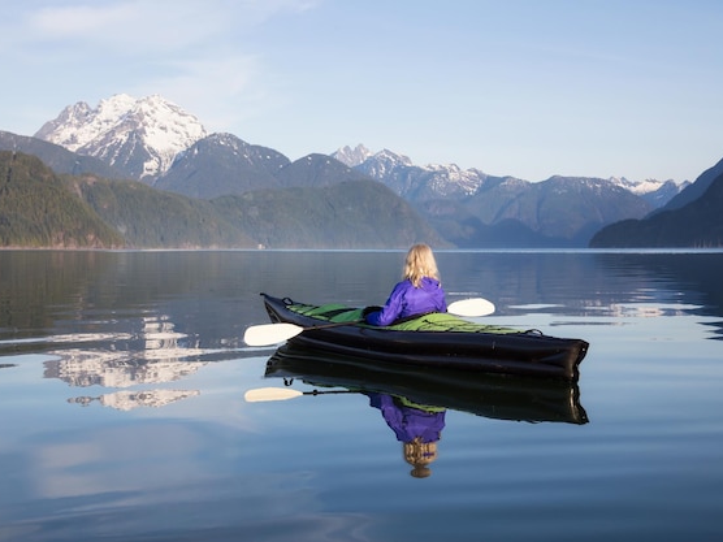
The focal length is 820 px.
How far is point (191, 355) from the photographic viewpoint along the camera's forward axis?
64.6ft

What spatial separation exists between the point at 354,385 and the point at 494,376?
2724mm

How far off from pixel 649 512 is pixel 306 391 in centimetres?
818

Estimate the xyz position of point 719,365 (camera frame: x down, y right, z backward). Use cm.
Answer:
(208, 786, -1811)

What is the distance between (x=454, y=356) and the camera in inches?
629

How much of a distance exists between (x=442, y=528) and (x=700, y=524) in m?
2.38

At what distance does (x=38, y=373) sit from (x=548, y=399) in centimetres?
1036

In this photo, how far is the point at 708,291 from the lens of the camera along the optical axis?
44.0 metres

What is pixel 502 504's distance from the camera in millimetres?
8208

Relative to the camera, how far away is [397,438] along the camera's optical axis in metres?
11.1

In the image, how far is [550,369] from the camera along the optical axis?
14763 millimetres

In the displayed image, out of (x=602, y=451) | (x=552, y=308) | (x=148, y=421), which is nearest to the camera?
(x=602, y=451)

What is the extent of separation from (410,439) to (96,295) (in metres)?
32.1

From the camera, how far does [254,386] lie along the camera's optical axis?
618 inches

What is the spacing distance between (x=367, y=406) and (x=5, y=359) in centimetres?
986

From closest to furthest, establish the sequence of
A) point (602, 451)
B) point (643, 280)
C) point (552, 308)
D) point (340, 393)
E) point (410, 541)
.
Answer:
point (410, 541), point (602, 451), point (340, 393), point (552, 308), point (643, 280)

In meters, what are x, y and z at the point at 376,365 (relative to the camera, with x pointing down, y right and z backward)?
(2.04, 0.32, -17.57)

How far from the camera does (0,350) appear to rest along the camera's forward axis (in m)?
20.4

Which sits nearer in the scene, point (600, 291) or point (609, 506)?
point (609, 506)

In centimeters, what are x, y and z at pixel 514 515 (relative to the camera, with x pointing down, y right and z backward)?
(235, 147, -788)

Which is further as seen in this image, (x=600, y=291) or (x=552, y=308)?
(x=600, y=291)

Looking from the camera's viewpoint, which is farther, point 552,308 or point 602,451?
point 552,308

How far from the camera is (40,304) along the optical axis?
33844 mm
